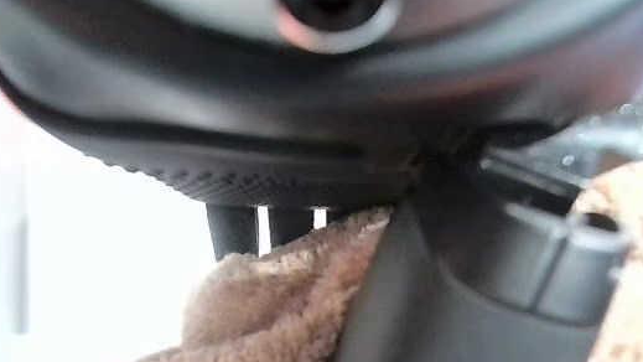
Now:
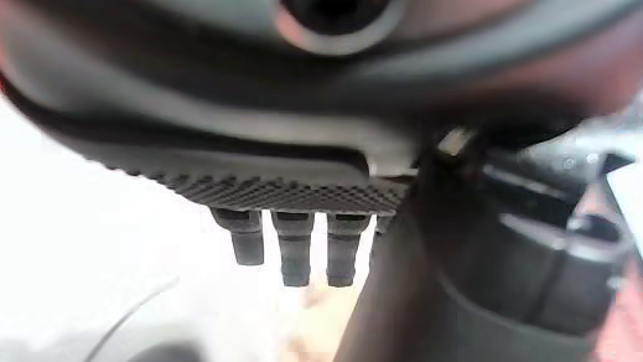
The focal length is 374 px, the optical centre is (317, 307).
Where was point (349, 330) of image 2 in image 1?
moved
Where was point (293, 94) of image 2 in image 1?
on the gripper
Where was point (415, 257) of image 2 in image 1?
on the gripper
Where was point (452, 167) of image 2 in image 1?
on the gripper
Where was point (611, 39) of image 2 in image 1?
on the gripper
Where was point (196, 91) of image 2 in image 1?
on the gripper
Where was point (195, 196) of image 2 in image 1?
on the gripper
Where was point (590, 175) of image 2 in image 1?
on the gripper
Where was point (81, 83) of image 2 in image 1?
on the gripper
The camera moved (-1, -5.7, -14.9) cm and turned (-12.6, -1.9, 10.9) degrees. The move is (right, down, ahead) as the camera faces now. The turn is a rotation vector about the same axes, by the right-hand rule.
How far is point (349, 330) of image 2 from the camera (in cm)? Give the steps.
Same point in image 1: it moved, so can't triangulate
Estimated depth ~ 7.1 cm
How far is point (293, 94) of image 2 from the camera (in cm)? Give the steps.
Same point in image 1: it moves with the camera, so can't triangulate
Estimated depth ~ 4.6 cm
